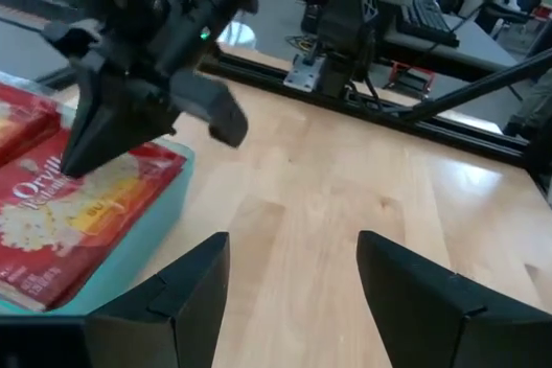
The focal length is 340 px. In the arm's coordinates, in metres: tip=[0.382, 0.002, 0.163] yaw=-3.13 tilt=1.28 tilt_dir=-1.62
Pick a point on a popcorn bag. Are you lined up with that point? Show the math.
Popcorn bag: at (25, 233)
Going straight down, the gripper lands: below the image
Offset right in the image ≈ -0.146 m
Offset up in the image ≈ 0.082 m
Image right, in the arm's axes = (cos(yaw), sin(yaw)) = (cos(-3.13), sin(-3.13)) = (-1.000, -0.012)
Image up, in the arm's axes = (-sin(yaw), cos(yaw)) = (0.012, -1.000)
Move = offset right * image right + offset up * image up = -0.146 * (-1.000, -0.012) + 0.082 * (0.012, -1.000) = (0.147, -0.080) m
Target = tip + move = (0.382, 0.002) + (0.147, -0.080) = (0.529, -0.078) m
Distance to move = sqrt(0.147^2 + (-0.080)^2) = 0.167 m
Lined up (within 0.02 m)? 0.167 >= 0.02, so no
